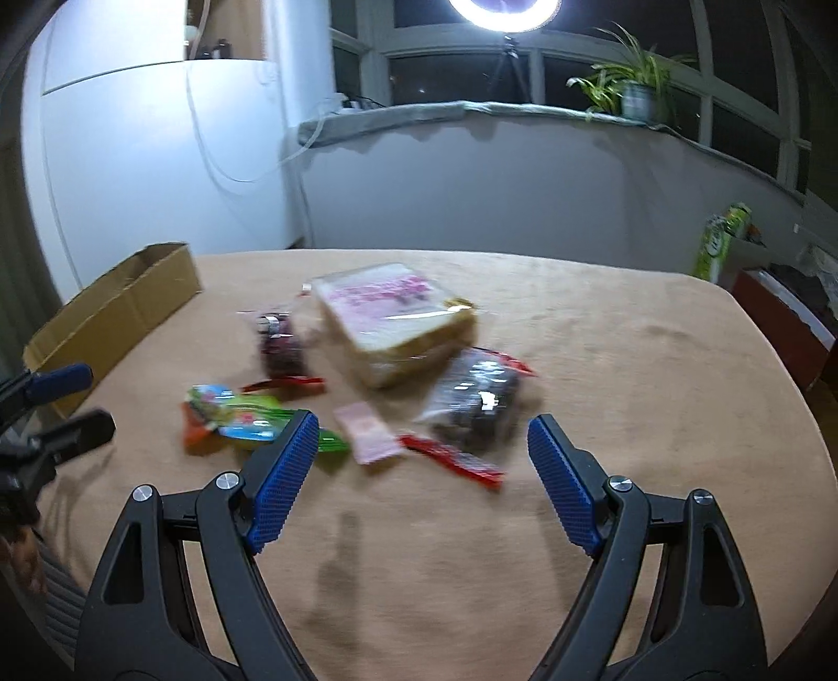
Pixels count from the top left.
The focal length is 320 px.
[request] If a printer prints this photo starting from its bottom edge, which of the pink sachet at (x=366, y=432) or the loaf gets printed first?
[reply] The pink sachet
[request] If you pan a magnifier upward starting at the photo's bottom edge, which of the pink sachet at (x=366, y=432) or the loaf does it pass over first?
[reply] The pink sachet
